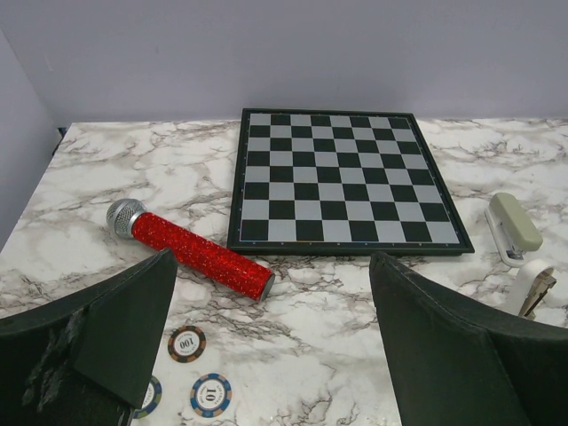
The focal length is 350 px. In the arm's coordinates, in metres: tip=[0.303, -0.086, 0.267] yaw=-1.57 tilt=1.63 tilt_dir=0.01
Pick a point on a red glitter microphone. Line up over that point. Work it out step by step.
Red glitter microphone: pixel (129, 219)
Spot straight below the gripper: (266, 414)
Offset right in the image ~ -0.178 m
Offset up in the image ~ 0.201 m
Image right, in the arm's axes = (cos(yaw), sin(yaw)) = (cos(-1.57), sin(-1.57)) = (0.001, -1.000)
Image up, in the arm's axes = (-sin(yaw), cos(yaw)) = (1.000, 0.001)
Move = offset right * image right + offset up * image up = -0.178 * (0.001, -1.000) + 0.201 * (1.000, 0.001) = (0.201, 0.178) m
New position = tip + move = (0.303, -0.086) + (0.201, 0.178) = (0.504, 0.092) m
Distance to move = sqrt(0.201**2 + 0.178**2) = 0.268 m
Lined up before moving (within 0.02 m)? 0.268 >= 0.02, so no
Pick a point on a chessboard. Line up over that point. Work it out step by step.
Chessboard: pixel (332, 182)
Spot straight below the gripper: (266, 414)
Offset right in the image ~ 0.084 m
Offset up in the image ~ 0.302 m
Image right, in the arm's axes = (cos(yaw), sin(yaw)) = (cos(-1.57), sin(-1.57)) = (0.001, -1.000)
Image up, in the arm's axes = (-sin(yaw), cos(yaw)) = (1.000, 0.001)
Move = offset right * image right + offset up * image up = 0.084 * (0.001, -1.000) + 0.302 * (1.000, 0.001) = (0.302, -0.084) m
New position = tip + move = (0.303, -0.086) + (0.302, -0.084) = (0.605, -0.170) m
Distance to move = sqrt(0.302**2 + (-0.084)**2) = 0.313 m
Lined up before moving (within 0.02 m)? 0.313 >= 0.02, so no
